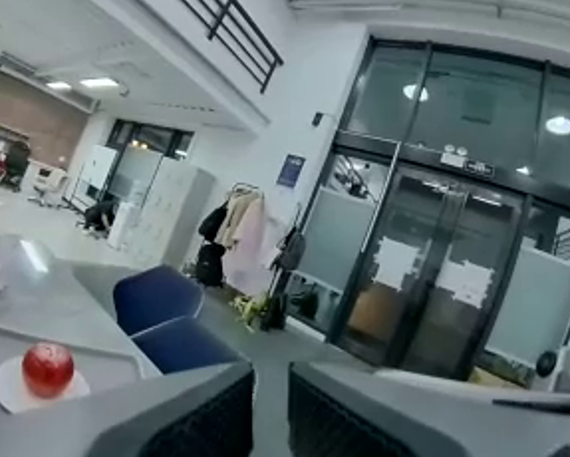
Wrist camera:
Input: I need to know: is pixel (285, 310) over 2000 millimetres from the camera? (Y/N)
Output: Y
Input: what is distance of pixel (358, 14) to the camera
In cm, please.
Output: Roughly 402.1 centimetres.
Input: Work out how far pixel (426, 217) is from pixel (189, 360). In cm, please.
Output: ~351.5 centimetres
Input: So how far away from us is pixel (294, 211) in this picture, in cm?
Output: It's about 389.1 centimetres away.
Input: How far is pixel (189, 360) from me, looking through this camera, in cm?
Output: 67.4 centimetres, roughly.
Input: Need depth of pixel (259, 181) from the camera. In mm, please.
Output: Somewhere near 4208 millimetres.
